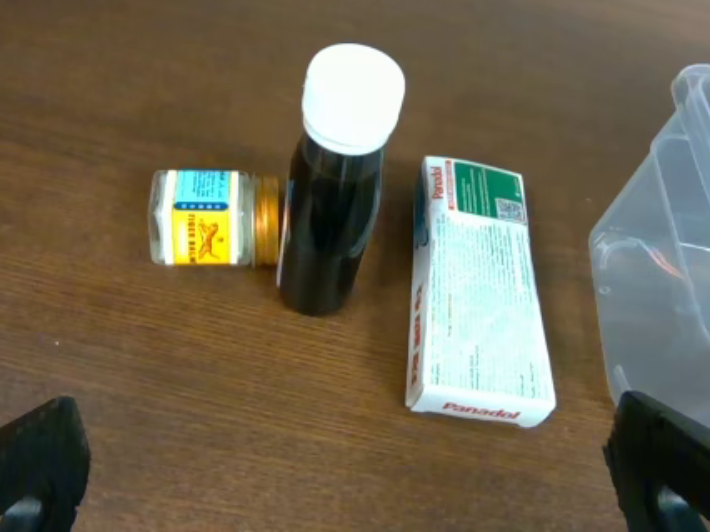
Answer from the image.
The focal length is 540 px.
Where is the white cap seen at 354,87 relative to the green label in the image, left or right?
Left

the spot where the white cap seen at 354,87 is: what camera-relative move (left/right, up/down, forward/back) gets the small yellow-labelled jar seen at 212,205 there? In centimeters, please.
Right: 5.5 cm, up: 3.2 cm and back: 5.1 cm

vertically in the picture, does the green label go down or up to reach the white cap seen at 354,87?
Up

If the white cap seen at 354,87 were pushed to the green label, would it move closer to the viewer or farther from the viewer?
Farther

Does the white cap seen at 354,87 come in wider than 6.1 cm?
No

